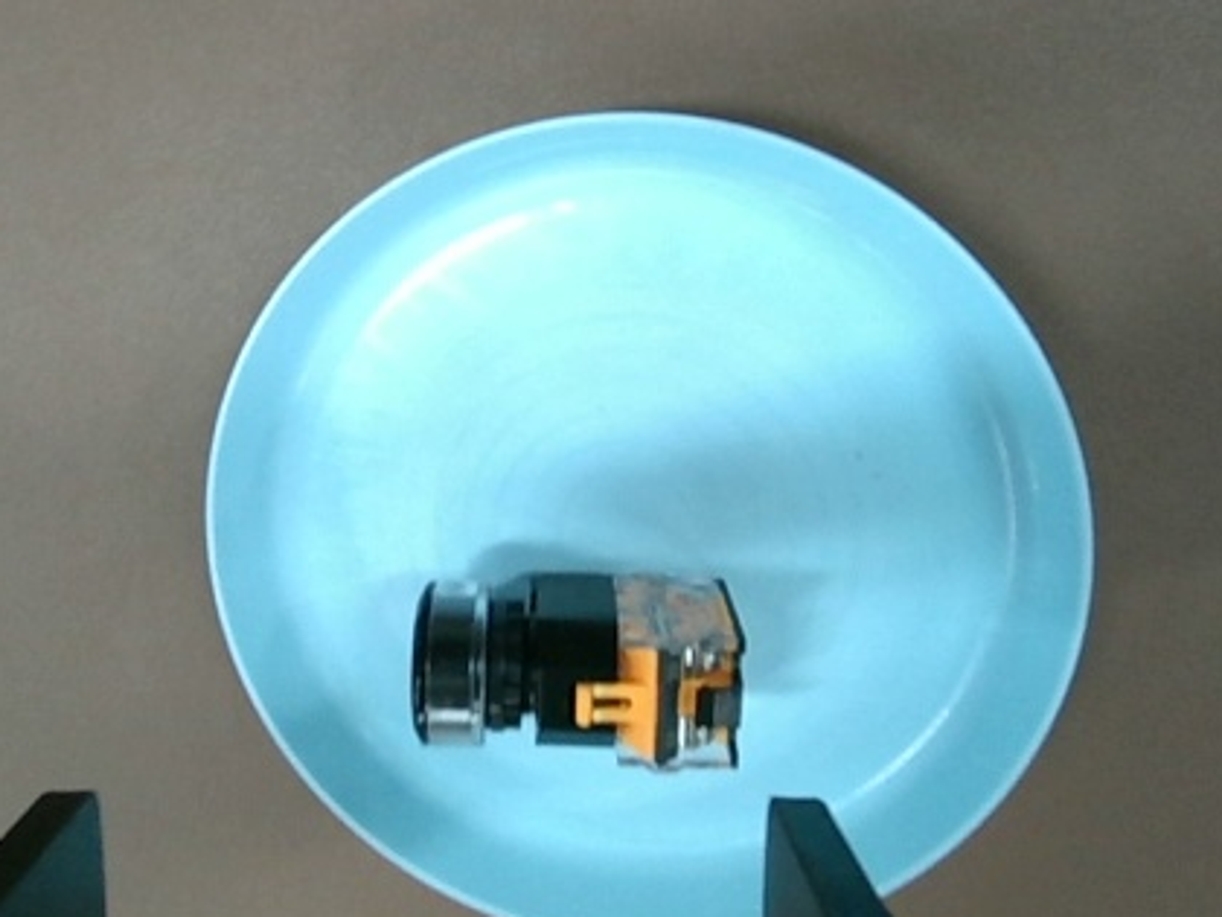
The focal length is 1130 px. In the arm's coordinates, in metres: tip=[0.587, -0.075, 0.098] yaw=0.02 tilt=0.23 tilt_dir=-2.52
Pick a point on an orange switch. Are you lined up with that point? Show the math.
Orange switch: pixel (583, 665)
Spot straight below the gripper: (515, 668)
Offset right in the image ≈ 0.014 m
Offset up in the image ≈ 0.002 m
Image right, in the arm's axes = (cos(yaw), sin(yaw)) = (cos(0.02), sin(0.02)) = (1.000, 0.020)
Image up, in the arm's axes = (-sin(yaw), cos(yaw)) = (-0.020, 1.000)
Move = offset right · image right + offset up · image up = 0.014 · (1.000, 0.020) + 0.002 · (-0.020, 1.000) = (0.014, 0.002) m
Goal = tip + move = (0.587, -0.075) + (0.014, 0.002) = (0.601, -0.073) m
Length of the move = √(0.014² + 0.002²) = 0.014 m
Lined up (within 0.02 m)? 0.014 < 0.02, so yes
